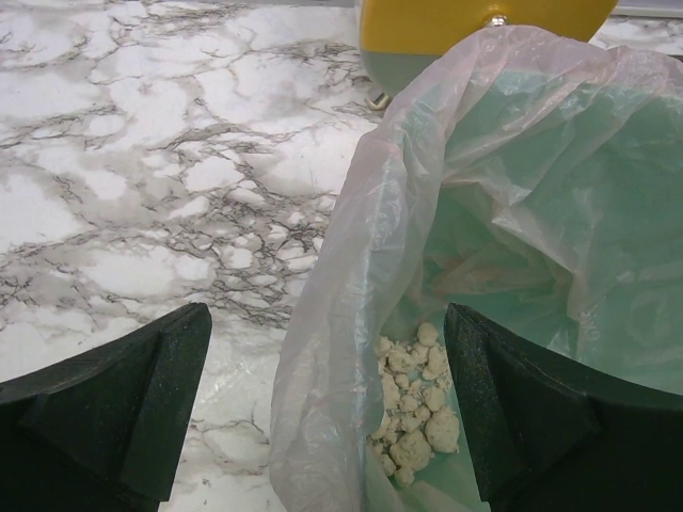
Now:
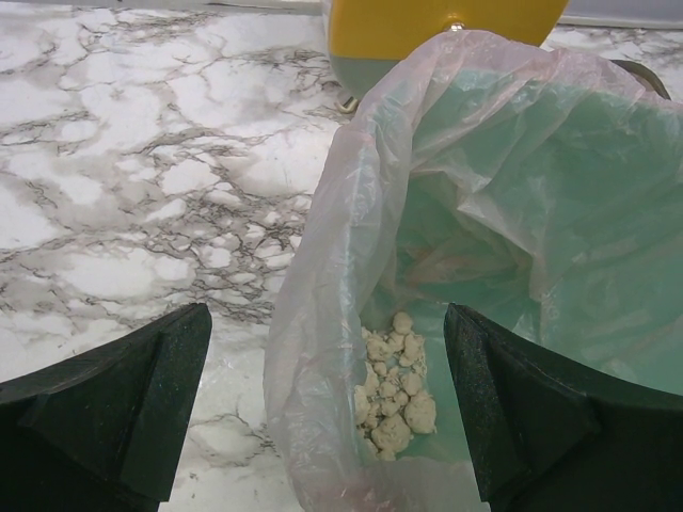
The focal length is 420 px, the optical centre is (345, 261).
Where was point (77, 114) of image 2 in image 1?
[105, 108]
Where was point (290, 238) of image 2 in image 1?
[314, 240]
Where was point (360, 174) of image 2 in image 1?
[383, 190]
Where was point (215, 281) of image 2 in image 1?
[235, 282]
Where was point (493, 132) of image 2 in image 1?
[537, 141]
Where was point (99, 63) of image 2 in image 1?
[129, 56]
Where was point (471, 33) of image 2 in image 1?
[516, 29]
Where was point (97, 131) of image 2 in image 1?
[124, 126]
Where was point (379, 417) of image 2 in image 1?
[398, 432]
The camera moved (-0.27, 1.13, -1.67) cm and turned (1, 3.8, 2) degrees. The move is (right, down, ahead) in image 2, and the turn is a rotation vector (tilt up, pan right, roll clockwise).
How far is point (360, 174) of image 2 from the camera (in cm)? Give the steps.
In image 1: (383, 190)
Lens distortion: small
Corrected for the turn = (383, 190) rotated by (-1, -3.8, -2) degrees = (353, 197)
Shift in y = 197 − 174 = 23 px
Pixels from centre = 197 − 261 = -64 px
Depth = (focal length × move down − pixels from centre × move ahead) ÷ shift = (420 × 1.13 − (-64) × (-1.67)) ÷ 23 = (474.6 − 106.88) ÷ 23 = 367.72 ÷ 23 = 16.0 cm
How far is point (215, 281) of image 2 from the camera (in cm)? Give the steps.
In image 1: (235, 282)
Lens distortion: small
Corrected for the turn = (235, 282) rotated by (-1, -3.8, -2) degrees = (205, 294)
Shift in y = 294 − 281 = 13 px
Pixels from centre = 294 − 261 = 33 px
Depth = (focal length × move down − pixels from centre × move ahead) ÷ shift = (420 × 1.13 − 33 × (-1.67)) ÷ 13 = (474.6 − (-55.11)) ÷ 13 = 529.71 ÷ 13 = 40.7 cm
